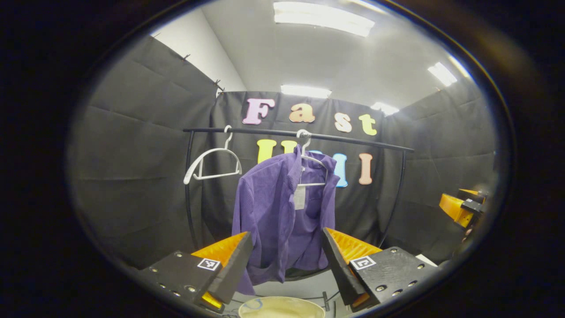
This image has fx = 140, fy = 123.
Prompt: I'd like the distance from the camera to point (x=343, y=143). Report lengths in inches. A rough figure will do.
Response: 42 in

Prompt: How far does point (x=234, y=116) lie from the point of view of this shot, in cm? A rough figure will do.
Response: 126 cm

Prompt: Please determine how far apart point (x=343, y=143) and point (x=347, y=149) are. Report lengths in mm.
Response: 66 mm

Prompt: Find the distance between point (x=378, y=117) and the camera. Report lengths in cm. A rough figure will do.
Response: 109 cm

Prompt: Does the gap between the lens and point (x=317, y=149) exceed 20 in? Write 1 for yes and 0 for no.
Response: 1

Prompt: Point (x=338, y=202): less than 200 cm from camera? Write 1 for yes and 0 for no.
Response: 1

